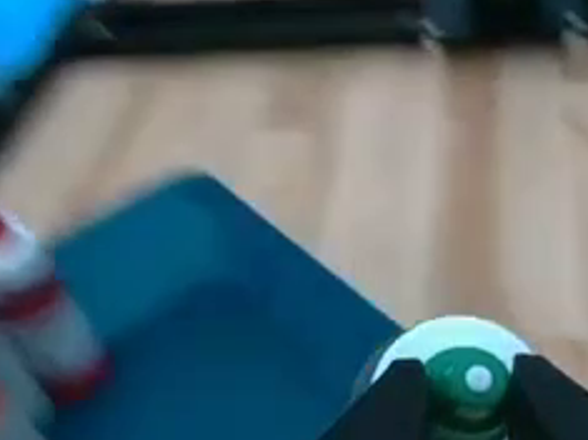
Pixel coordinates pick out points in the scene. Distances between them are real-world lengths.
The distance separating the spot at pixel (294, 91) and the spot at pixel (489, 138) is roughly 6.4 in.
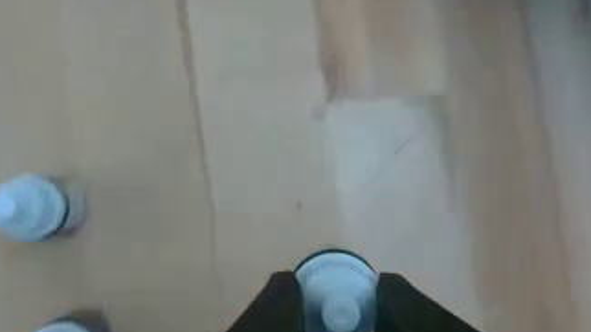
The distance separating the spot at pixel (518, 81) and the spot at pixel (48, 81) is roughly 6.5 in.
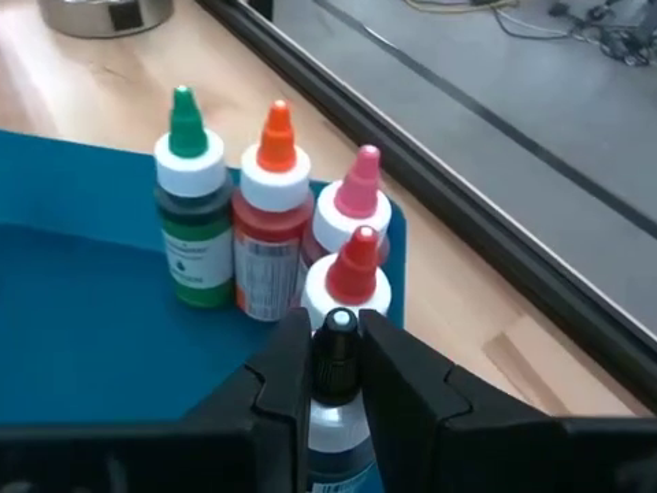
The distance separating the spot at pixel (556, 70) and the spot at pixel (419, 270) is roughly 91.5 in.
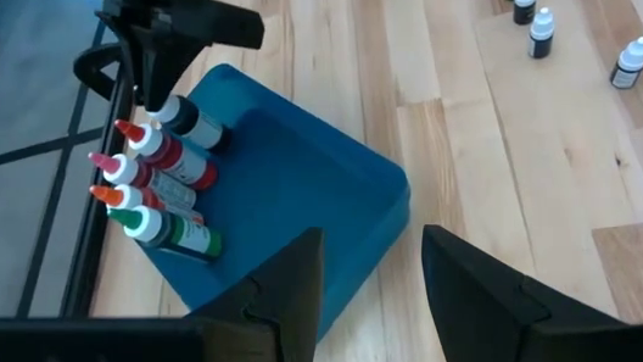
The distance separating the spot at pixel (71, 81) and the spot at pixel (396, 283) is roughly 98.4 in.
